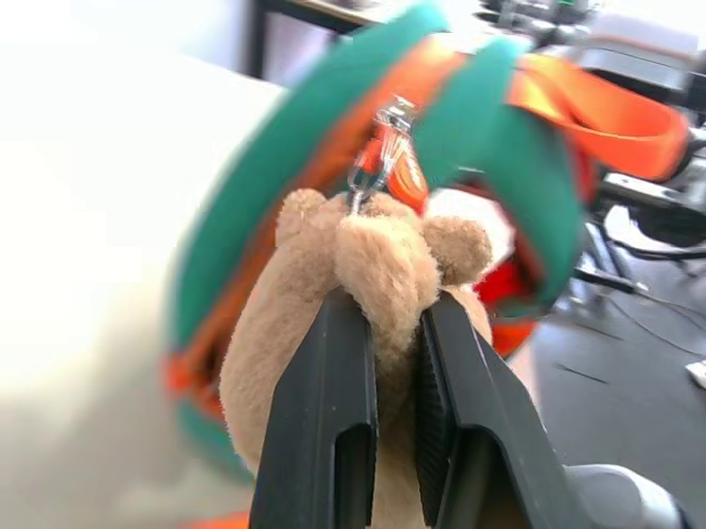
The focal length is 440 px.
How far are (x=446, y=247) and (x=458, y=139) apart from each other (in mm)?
48

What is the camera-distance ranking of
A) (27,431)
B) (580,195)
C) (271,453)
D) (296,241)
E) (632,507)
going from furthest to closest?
(632,507) > (27,431) > (580,195) > (296,241) > (271,453)

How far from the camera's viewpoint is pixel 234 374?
0.097m

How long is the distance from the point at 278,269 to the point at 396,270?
0.117 ft

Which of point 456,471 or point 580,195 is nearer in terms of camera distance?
point 456,471

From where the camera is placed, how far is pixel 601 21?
17.3cm

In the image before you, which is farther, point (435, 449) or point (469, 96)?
point (469, 96)

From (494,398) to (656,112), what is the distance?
0.470 feet

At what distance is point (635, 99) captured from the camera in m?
0.154

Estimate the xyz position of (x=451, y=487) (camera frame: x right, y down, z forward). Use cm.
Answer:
(1.4, 3.2, 6.3)

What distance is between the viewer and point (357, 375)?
63 mm

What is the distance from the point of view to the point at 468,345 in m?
0.068

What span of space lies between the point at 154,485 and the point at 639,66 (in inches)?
11.21

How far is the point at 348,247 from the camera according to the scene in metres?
0.076

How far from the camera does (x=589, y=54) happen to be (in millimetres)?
171

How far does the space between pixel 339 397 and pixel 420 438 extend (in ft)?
0.064

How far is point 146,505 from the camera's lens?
20.8cm

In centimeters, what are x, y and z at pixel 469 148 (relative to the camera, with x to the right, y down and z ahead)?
(3.4, -3.5, 12.7)

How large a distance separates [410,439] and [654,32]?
18.6cm

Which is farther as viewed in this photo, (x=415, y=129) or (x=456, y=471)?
(x=415, y=129)

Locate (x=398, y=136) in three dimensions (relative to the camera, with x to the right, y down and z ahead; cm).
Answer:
(1.2, -3.5, 11.5)

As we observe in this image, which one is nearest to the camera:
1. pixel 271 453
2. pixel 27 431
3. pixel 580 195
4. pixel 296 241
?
pixel 271 453

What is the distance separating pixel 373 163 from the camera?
0.109 metres
